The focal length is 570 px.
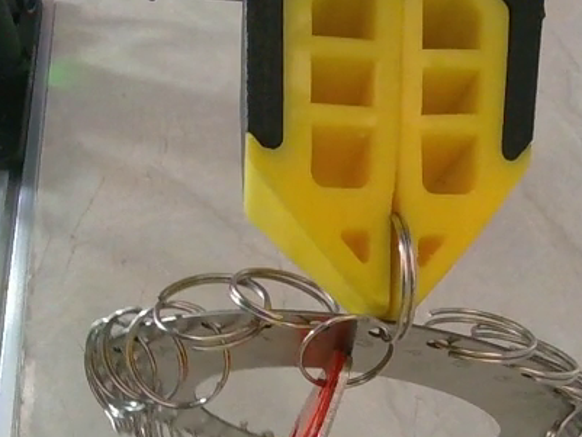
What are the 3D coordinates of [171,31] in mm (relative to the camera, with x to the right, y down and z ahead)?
(-101, -160, 509)

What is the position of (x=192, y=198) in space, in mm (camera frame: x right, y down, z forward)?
(-67, -13, 398)

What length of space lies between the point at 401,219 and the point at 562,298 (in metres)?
0.329

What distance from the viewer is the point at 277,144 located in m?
0.093

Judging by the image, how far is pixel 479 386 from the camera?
124 millimetres

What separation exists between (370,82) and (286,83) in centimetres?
1.4

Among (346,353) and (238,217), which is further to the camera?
(238,217)

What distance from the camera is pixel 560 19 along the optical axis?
594mm

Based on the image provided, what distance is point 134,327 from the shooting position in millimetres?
133

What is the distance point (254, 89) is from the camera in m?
0.093

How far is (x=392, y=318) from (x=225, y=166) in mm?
330

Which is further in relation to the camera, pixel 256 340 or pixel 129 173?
pixel 129 173

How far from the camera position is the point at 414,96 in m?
0.095

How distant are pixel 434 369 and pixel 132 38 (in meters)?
0.450

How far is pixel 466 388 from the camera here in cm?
12.4

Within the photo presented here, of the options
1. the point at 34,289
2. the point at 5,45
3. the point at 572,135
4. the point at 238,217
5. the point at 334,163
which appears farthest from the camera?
the point at 572,135

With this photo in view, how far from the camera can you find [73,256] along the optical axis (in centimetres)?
36.1
